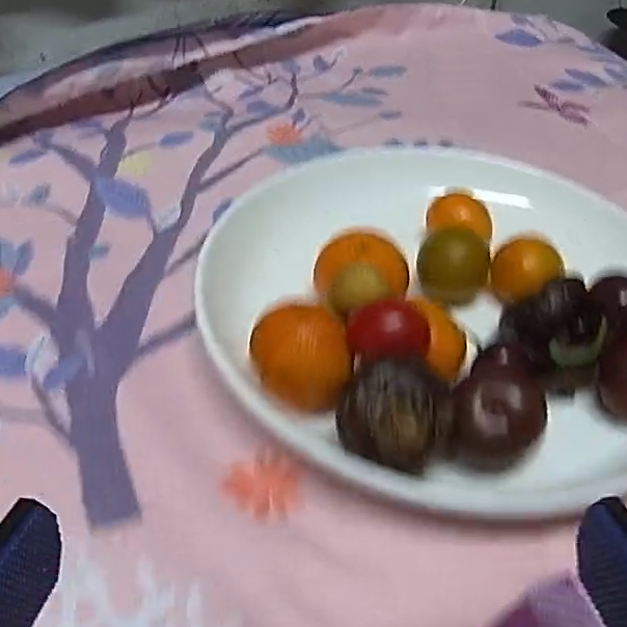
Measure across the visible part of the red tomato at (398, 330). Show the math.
Real size ≈ 3.2 cm
Edges: (346, 332), (430, 329)
Size in pixels = sqrt((430 - 346)^2 + (332 - 329)^2) = 84 px
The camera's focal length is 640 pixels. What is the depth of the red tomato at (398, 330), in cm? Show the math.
Distance from the camera = focal length * real size / size in pixels = 640 * 3.2 / 84 = 24.4 cm
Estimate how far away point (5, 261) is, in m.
0.345
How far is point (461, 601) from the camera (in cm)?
21.1
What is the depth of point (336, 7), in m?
1.060
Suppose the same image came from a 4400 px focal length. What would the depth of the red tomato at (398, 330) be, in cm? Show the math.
Distance from the camera = focal length * real size / size in pixels = 4400 * 3.2 / 84 = 167.6 cm
